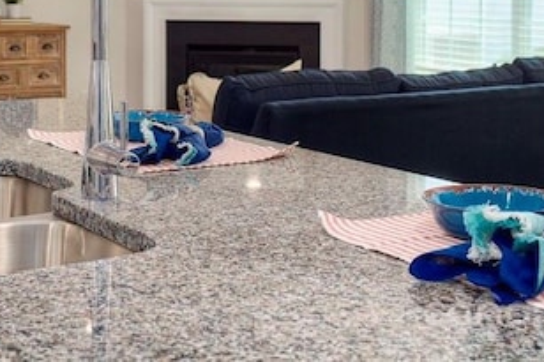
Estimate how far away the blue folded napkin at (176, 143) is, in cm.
213.7
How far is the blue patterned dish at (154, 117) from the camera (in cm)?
226.8
